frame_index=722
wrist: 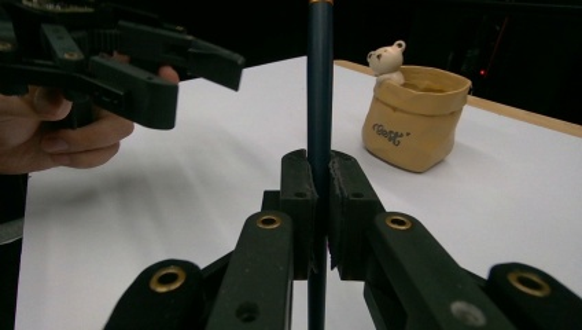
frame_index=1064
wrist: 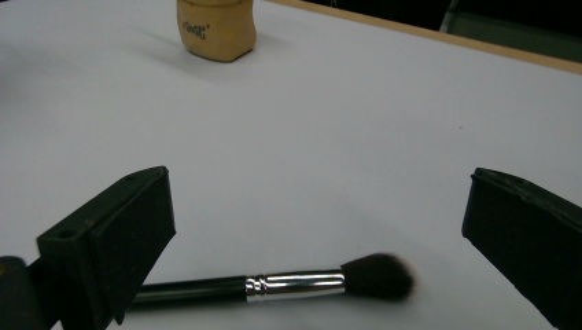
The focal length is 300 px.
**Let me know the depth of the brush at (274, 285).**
13.7 cm.

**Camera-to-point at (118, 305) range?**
6.3 cm.

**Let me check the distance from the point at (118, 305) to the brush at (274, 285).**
8.4 cm.

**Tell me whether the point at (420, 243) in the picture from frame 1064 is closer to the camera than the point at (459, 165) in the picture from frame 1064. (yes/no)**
Yes.

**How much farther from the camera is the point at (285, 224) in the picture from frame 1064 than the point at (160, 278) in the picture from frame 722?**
12.0 cm.

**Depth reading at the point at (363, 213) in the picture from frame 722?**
7.4 cm.

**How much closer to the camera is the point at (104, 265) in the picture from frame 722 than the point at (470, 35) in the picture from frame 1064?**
122.7 cm.

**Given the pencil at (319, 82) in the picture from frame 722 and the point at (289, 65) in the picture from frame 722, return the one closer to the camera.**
The pencil at (319, 82) in the picture from frame 722.

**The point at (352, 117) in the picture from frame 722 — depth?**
38.2 cm.

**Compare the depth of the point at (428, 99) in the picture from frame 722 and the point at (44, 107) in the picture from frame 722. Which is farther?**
The point at (428, 99) in the picture from frame 722.

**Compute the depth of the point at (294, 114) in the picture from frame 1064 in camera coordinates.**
25.3 cm.

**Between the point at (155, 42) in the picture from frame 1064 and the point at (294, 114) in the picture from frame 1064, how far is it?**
22.1 cm.

